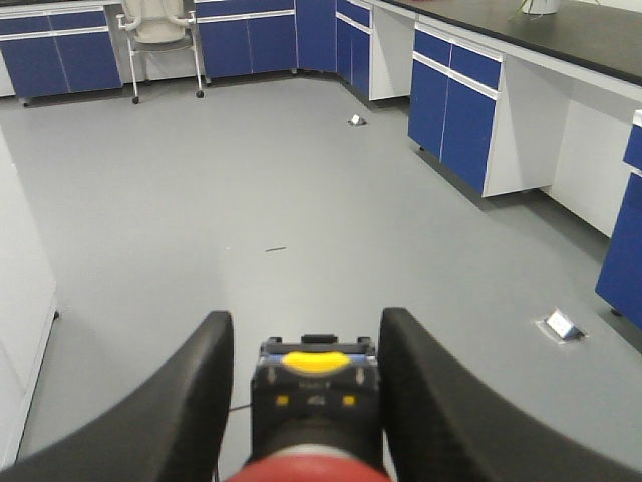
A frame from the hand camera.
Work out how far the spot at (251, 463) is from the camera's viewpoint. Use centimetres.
approx. 8.7 centimetres
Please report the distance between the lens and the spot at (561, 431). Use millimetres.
approx. 1248 millimetres
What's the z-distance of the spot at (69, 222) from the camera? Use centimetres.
approx. 229.9 centimetres
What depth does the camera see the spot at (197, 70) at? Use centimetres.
approx. 399.5 centimetres
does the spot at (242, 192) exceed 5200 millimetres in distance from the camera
no
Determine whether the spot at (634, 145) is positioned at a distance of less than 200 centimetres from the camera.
yes
